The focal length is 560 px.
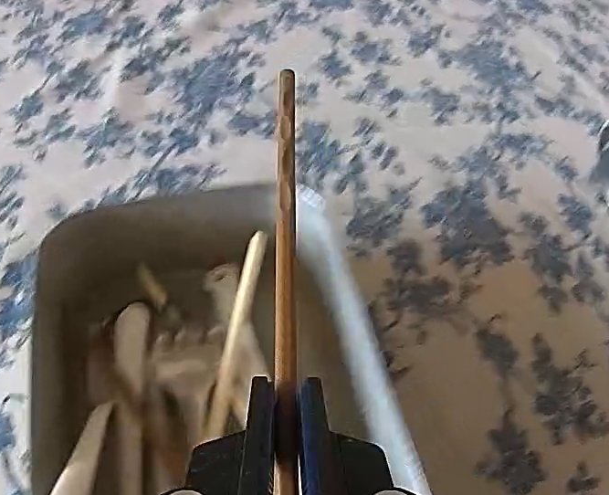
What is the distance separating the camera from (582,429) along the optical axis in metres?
0.228

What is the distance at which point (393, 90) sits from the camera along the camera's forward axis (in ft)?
1.308

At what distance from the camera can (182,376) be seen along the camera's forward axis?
21.2 centimetres

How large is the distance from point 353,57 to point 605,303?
0.886 feet

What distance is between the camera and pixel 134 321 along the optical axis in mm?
233

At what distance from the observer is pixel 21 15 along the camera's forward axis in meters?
0.481

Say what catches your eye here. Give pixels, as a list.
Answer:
- chopstick (285, 198)

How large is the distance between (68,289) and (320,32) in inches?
12.87

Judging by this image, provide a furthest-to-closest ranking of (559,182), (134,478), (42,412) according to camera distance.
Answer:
(559,182), (134,478), (42,412)

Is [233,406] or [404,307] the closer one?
[233,406]

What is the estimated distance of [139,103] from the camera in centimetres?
37.6

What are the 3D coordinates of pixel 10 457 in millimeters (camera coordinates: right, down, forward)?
(-126, 90, 206)

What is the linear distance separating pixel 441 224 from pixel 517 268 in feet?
0.163

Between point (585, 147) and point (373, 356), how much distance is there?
10.96 inches

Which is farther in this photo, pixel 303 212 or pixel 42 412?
pixel 303 212

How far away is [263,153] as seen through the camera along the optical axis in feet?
1.122

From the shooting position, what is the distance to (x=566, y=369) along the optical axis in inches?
9.81

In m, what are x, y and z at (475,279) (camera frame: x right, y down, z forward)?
(0.089, 0.017, 0.285)
